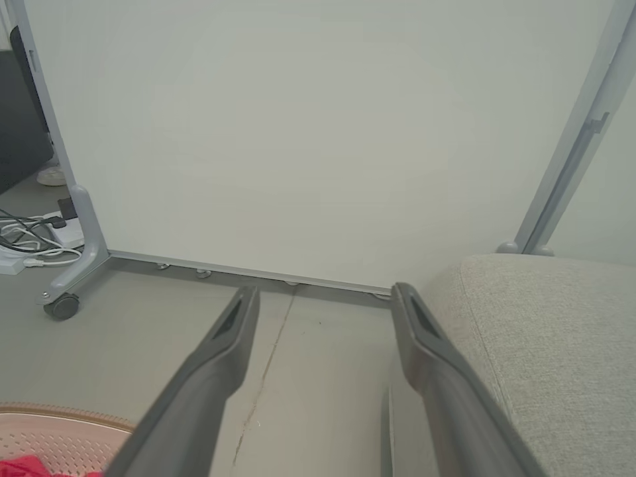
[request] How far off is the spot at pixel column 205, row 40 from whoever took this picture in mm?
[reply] 541
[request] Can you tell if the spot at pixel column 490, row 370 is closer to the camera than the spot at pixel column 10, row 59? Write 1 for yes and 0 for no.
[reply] 1
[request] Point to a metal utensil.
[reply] Not in view.
